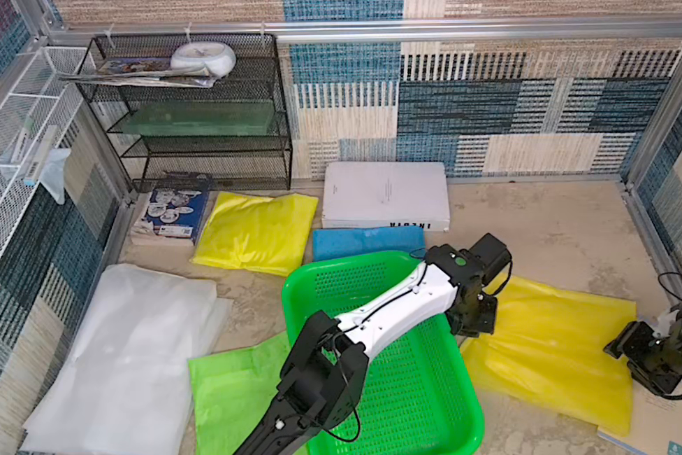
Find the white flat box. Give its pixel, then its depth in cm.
(356, 194), 116.1 cm
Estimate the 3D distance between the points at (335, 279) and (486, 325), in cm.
27.5
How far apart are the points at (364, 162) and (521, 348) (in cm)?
54.0
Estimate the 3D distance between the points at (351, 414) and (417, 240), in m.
0.492
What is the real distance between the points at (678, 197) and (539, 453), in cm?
62.5
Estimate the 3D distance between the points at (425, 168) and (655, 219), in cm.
52.9
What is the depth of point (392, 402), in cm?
88.7
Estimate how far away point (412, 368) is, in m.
0.929
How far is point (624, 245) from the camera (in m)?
1.126
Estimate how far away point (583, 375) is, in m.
0.900
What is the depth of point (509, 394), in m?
0.905
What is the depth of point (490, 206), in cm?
118.6
